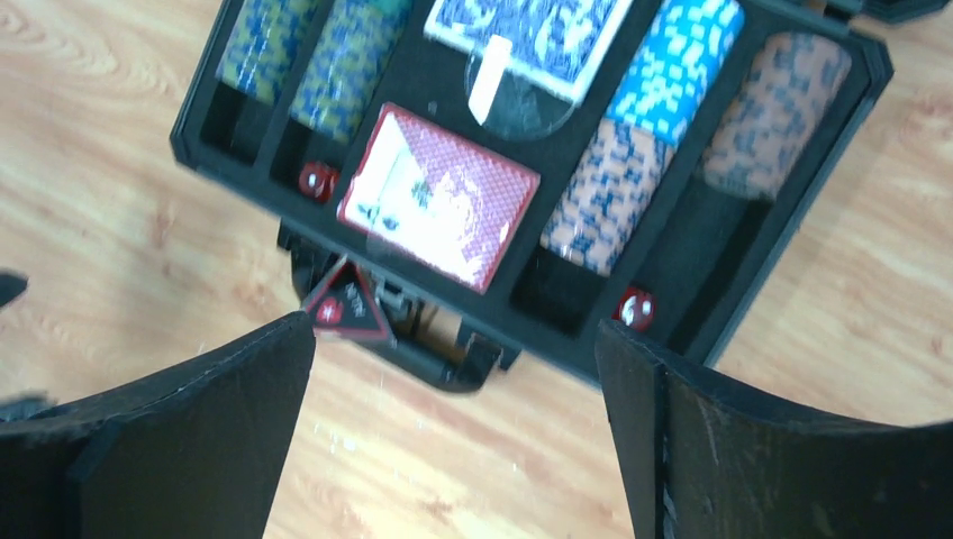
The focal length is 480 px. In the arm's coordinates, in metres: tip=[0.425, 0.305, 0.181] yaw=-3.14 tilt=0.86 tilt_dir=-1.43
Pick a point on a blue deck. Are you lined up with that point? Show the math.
Blue deck: at (541, 28)
Spot straight below the gripper: (494, 294)
Offset right in the picture ~ 0.024 m
Offset up in the picture ~ 0.133 m
Picture right, in the arm's axes = (cos(yaw), sin(yaw)) = (cos(-3.14), sin(-3.14)) = (-1.000, -0.002)
Picture up, in the arm's axes = (-sin(yaw), cos(yaw)) = (0.002, -1.000)
Move = offset right * picture right + offset up * picture up = 0.024 * (-1.000, -0.002) + 0.133 * (0.002, -1.000) = (-0.024, -0.133) m
Target = tip + move = (0.425, 0.305) + (-0.024, -0.133) = (0.401, 0.172) m
Distance to move = sqrt((-0.024)**2 + (-0.133)**2) = 0.135 m
Lined up (within 0.02 m)? 0.135 >= 0.02, so no
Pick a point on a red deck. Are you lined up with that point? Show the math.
Red deck: at (438, 208)
Spot straight below the gripper: (494, 294)
Offset right in the picture ~ -0.028 m
Offset up in the picture ~ 0.045 m
Picture right, in the arm's axes = (cos(yaw), sin(yaw)) = (cos(-3.14), sin(-3.14)) = (-1.000, -0.002)
Picture up, in the arm's axes = (-sin(yaw), cos(yaw)) = (0.002, -1.000)
Move = offset right * picture right + offset up * picture up = -0.028 * (-1.000, -0.002) + 0.045 * (0.002, -1.000) = (0.028, -0.045) m
Target = tip + move = (0.425, 0.305) + (0.028, -0.045) = (0.453, 0.260) m
Distance to move = sqrt(0.028**2 + (-0.045)**2) = 0.053 m
Lined up (within 0.02 m)? 0.053 >= 0.02, so no
